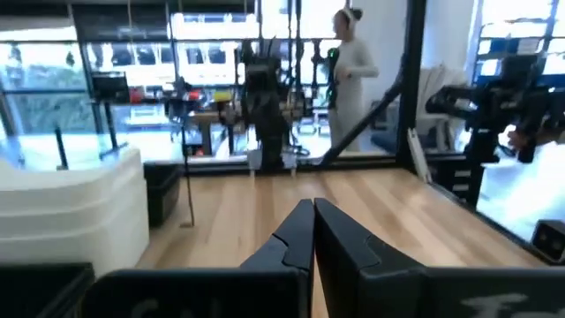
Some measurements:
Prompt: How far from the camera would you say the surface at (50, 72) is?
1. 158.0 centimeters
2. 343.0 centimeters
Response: 2

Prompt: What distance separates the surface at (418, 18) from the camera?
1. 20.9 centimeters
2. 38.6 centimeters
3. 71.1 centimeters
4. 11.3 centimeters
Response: 3

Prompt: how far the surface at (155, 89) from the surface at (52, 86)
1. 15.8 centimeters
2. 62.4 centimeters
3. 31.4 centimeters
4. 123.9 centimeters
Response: 4

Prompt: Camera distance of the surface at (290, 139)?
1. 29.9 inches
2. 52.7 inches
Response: 1

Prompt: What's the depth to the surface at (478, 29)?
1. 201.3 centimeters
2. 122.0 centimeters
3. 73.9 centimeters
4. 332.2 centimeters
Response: 4

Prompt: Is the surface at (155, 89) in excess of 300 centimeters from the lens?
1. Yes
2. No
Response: 1

